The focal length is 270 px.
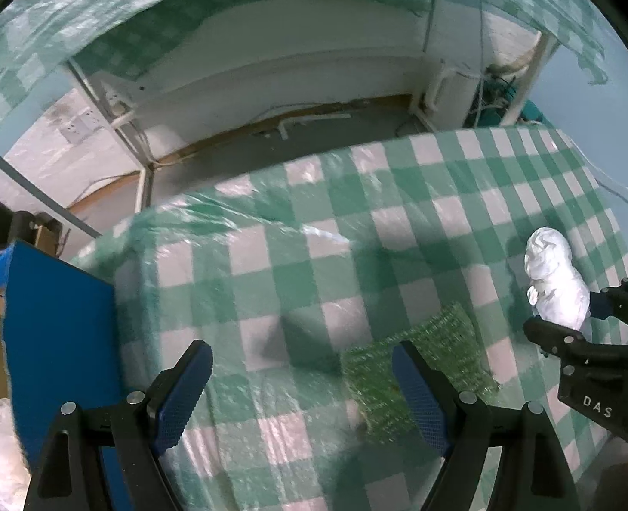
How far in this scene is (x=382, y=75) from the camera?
0.63 meters

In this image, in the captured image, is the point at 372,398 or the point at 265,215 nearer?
the point at 372,398

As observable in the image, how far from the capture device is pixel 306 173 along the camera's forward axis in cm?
20.6

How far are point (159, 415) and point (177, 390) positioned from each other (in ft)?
0.04

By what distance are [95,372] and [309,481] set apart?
172mm

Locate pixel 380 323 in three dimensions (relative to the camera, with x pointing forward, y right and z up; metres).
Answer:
(0.177, 0.047, -0.047)

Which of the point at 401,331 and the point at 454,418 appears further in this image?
the point at 401,331

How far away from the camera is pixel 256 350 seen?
0.17 meters

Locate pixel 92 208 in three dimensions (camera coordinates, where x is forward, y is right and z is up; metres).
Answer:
(0.690, -0.789, 0.183)

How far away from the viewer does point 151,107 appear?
522mm

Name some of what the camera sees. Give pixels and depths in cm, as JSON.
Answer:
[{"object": "checked tablecloth", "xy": [311, 248], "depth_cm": 19.4}]

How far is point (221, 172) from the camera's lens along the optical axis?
2.267 feet

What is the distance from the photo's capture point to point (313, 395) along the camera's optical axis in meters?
0.16

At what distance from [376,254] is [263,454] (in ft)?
0.54

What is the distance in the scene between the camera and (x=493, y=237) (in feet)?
0.66

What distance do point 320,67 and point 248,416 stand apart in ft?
2.47

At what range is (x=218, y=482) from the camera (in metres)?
0.12

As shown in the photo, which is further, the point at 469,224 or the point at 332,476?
the point at 469,224
